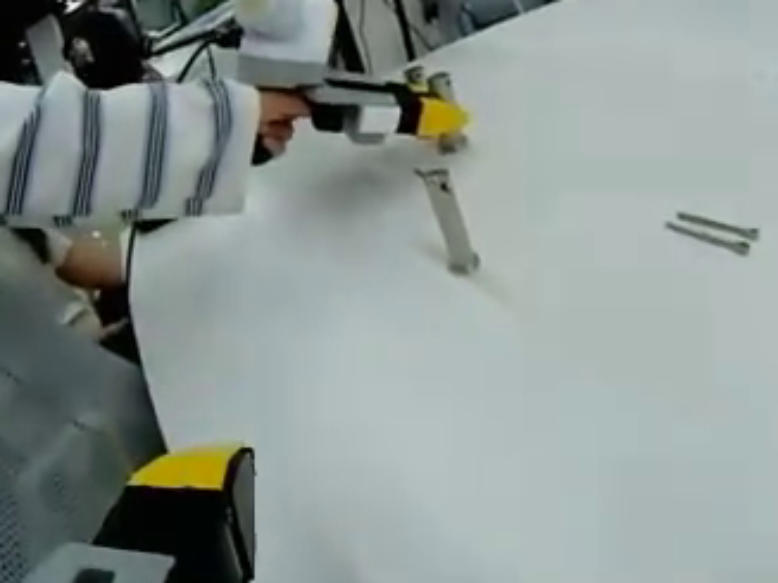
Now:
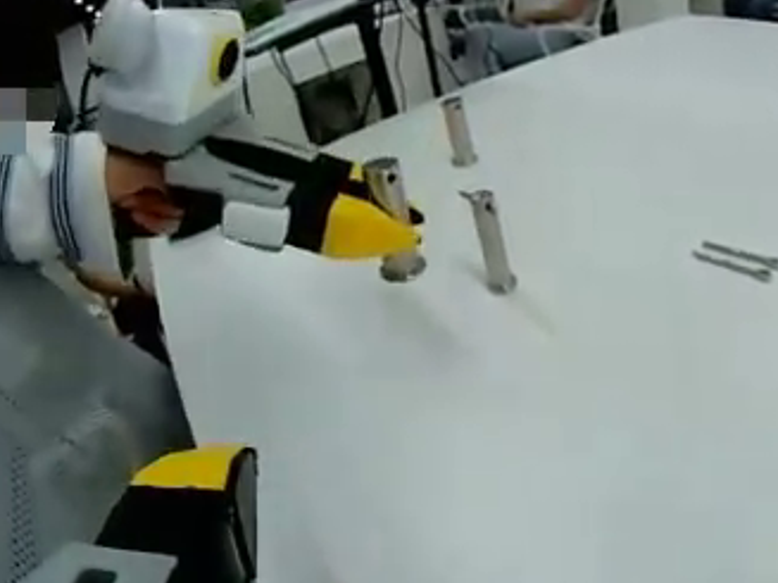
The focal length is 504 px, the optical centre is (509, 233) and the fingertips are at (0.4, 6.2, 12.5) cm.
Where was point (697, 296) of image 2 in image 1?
[672, 272]
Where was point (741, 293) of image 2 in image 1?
[718, 268]
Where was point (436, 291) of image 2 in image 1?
[402, 271]
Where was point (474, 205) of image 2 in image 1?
[429, 185]
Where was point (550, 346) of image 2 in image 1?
[520, 328]
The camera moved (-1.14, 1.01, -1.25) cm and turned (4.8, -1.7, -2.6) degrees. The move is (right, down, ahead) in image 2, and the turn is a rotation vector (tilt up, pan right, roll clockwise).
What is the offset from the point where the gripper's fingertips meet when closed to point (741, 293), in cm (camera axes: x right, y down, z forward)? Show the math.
In image 1: (718, 268)
Lens distortion: too large to triangulate
Depth ≈ 26.2 cm
Right of the camera ≈ 13.1 cm
Down from the camera ≈ 3.4 cm
Offset = (right, down, depth) - fingertips = (13.1, 3.4, 26.2) - (0.4, 6.2, 12.5) = (12.7, -2.8, 13.7) cm
Would the fingertips close on that exact spot? no
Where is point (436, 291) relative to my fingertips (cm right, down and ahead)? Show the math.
In image 1: (402, 271)
Lens distortion: small
With the camera's turn undone = (402, 271) rotated by (-4.8, 1.7, 2.6) degrees = (414, 309)
Disparity in x = 414 - 436 = -22 px
Pixels from centre = 414 - 509 = -95 px
Depth = (focal length · move right - pixels from centre · move ahead) / disparity = (504 · (-1.14) - (-95) · (-1.25)) / (-22) = (-574.56 - 118.75) / (-22) = -693.31 / (-22) = 31.5 cm
Right of the camera = (x - centre x) · depth / focal length = (436 - 509) · 31.5 / 504 = -4.6 cm
Down from the camera = (y - centre y) · depth / focal length = (291 - 233) · 31.5 / 504 = 3.6 cm
Offset = (right, down, depth) - fingertips = (-4.6, 3.6, 31.5) - (0.4, 6.2, 12.5) = (-5.0, -2.6, 19.0) cm
Would the fingertips close on that exact spot? no
